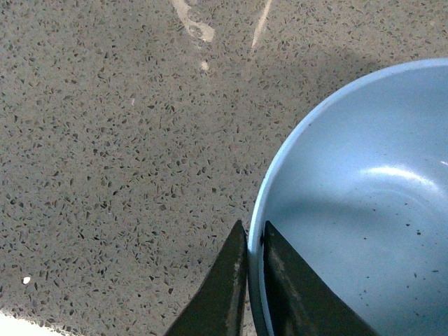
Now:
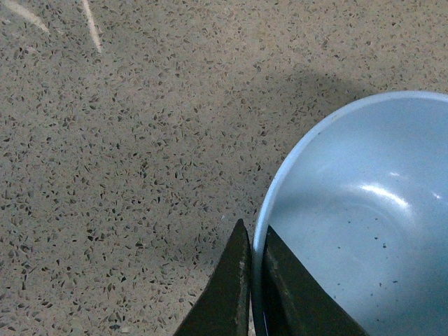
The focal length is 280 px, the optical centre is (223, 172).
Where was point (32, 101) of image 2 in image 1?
[295, 88]
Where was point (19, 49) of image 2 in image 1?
[280, 42]
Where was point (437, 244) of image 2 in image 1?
out of view
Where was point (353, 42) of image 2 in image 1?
out of view
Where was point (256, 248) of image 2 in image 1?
on the gripper
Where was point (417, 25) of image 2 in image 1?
out of view
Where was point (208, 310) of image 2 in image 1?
on the gripper
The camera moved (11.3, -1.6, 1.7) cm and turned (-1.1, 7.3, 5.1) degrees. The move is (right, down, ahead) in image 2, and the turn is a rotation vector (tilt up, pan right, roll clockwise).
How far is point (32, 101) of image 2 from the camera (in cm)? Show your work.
Match in image 1: (295, 88)
Lens distortion: small
Without the rotation = (295, 88) rotated by (1.1, -7.3, -5.1) degrees = (251, 80)
Parallax in x = 251 - 32 = 219 px
Pixels from centre = 251 - 223 = 28 px
Depth = (focal length × move right - pixels from centre × move ahead) / parallax = (280 × 11.3 - 28 × 1.7) / 219 = (3164 - 47.6) / 219 = 3116.4 / 219 = 14.2 cm
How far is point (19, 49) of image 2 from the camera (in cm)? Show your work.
Match in image 1: (280, 42)
Lens distortion: small
Without the rotation = (280, 42) rotated by (1.1, -7.3, -5.1) degrees = (232, 34)
Parallax in x = 232 - 19 = 213 px
Pixels from centre = 232 - 223 = 9 px
Depth = (focal length × move right - pixels from centre × move ahead) / parallax = (280 × 11.3 - 9 × 1.7) / 213 = (3164 - 15.3) / 213 = 3148.7 / 213 = 14.8 cm
